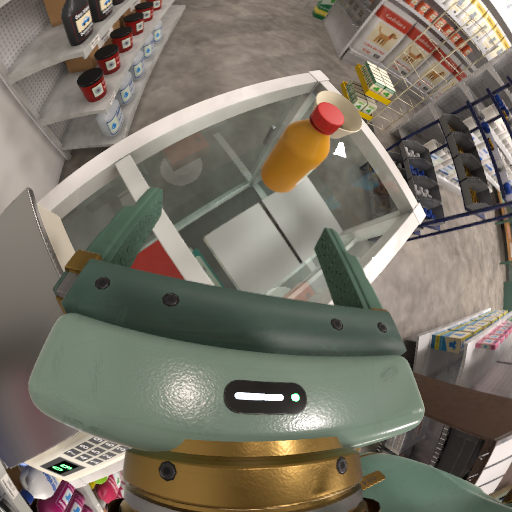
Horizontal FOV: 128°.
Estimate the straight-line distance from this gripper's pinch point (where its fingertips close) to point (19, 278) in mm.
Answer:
254

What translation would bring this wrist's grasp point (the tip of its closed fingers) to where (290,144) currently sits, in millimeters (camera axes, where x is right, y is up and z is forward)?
(49, 109, 100)

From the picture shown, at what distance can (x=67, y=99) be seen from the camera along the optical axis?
0.674 meters

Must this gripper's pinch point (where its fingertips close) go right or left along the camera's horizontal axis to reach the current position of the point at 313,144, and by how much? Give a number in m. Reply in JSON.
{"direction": "right", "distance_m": 0.074}

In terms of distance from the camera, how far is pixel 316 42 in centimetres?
178.0

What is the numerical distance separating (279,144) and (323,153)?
0.192 feet

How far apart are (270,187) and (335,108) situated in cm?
16.8

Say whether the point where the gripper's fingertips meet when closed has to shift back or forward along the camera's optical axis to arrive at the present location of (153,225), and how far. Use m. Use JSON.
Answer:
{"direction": "back", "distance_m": 0.021}

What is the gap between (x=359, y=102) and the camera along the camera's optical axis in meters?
1.261

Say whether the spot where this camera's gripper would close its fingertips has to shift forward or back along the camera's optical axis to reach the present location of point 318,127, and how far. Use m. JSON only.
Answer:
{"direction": "forward", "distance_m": 0.065}

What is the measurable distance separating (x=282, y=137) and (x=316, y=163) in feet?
0.177

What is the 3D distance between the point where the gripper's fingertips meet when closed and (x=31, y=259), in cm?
23.3

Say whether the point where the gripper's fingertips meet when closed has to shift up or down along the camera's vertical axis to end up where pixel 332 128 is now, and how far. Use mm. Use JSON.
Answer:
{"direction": "up", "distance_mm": 112}

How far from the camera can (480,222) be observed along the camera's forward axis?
860 mm

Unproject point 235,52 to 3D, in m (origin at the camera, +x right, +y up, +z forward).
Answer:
(-0.181, 1.801, 1.466)

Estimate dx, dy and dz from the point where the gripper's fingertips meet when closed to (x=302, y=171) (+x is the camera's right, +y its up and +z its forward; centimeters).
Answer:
(6.9, 8.7, 13.5)

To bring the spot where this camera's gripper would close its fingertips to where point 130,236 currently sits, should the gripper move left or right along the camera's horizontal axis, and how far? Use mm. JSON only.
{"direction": "left", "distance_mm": 50}

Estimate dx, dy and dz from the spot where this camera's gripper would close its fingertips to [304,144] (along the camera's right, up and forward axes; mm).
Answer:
(64, 105, 91)

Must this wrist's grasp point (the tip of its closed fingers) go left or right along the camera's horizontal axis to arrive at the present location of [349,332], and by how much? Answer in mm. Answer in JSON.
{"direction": "right", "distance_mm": 38}

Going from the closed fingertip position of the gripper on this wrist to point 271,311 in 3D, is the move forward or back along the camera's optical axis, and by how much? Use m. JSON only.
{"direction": "back", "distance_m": 0.086}
